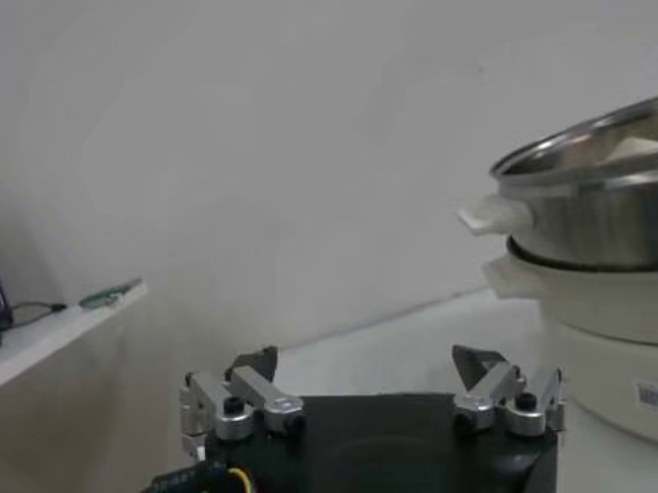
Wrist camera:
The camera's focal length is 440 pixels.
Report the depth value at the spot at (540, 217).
12.5 inches.

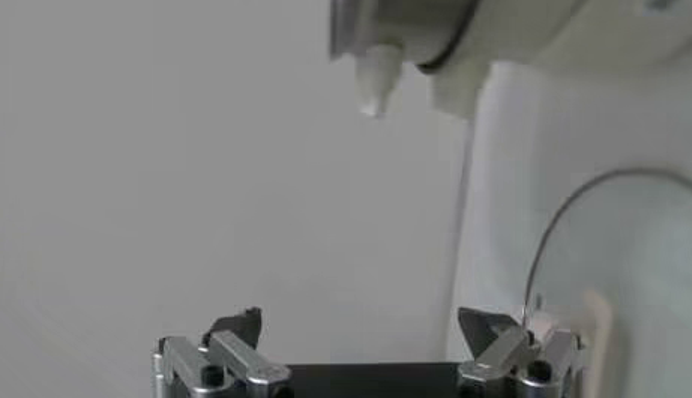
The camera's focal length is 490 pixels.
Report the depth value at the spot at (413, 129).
26.7 inches.

